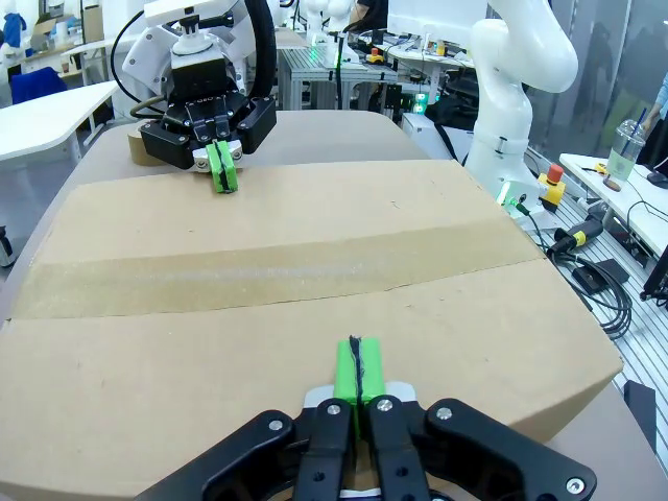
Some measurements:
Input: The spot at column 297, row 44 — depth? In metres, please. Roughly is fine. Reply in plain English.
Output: Measured from the camera, the spot at column 297, row 44 is 2.17 metres away.
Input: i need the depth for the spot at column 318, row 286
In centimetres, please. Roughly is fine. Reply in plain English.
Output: Relative to the camera, the spot at column 318, row 286 sits at a depth of 19 centimetres.
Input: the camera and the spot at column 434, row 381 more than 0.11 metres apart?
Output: yep
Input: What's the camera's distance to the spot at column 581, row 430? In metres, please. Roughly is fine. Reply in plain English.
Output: The range from the camera to the spot at column 581, row 430 is 0.23 metres.
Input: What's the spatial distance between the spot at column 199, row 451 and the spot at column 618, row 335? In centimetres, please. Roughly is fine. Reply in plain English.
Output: Going straight from the spot at column 199, row 451 to the spot at column 618, row 335 covers 62 centimetres.
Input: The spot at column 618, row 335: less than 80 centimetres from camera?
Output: yep
